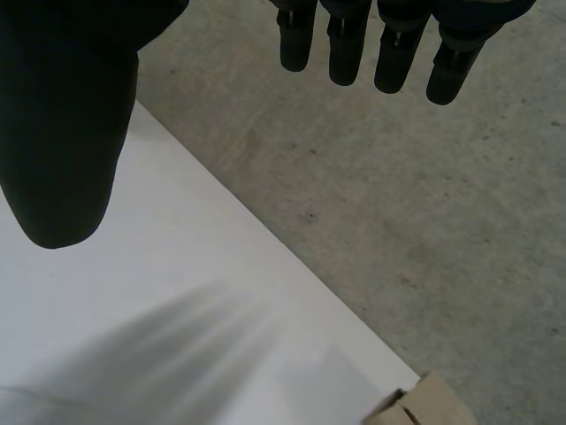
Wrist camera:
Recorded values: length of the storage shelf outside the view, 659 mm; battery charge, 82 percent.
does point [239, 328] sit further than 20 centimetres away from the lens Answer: yes
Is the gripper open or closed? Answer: It is open.
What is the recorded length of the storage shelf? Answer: The recorded length of the storage shelf is 659 mm.
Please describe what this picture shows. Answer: The picture shows the dark fingers of a robotic hand above a white surface, with a speckled grey floor beyond its edge and a brown, cardboard-like object at the bottom.
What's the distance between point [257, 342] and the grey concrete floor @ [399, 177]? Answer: around 39.2 centimetres
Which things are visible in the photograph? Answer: A black robotic hand, a white surface, a grey floor and part of a brown cardboard-like object are visible.
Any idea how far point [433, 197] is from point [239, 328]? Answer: around 41.2 centimetres
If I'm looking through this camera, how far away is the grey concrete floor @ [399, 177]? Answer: around 60.7 centimetres
